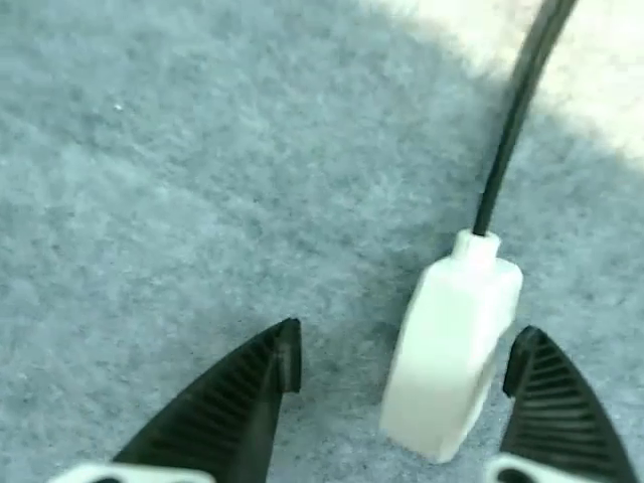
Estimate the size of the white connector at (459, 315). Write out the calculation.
Actual span ≈ 6.2 cm
Edge pixels: (412, 449), (489, 232)
Span in the image = √((489 − 412)² + (449 − 232)²) = 230 px
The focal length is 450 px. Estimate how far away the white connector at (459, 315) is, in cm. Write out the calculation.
Depth = focal length × actual span / span in the image = 450 × 6.2 / 230 = 12.1 cm
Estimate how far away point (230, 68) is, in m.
0.109
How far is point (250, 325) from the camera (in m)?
0.136
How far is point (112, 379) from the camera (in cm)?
14.2
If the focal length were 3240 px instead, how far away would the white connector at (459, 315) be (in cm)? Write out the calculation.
Depth = focal length × actual span / span in the image = 3240 × 6.2 / 230 = 87.3 cm
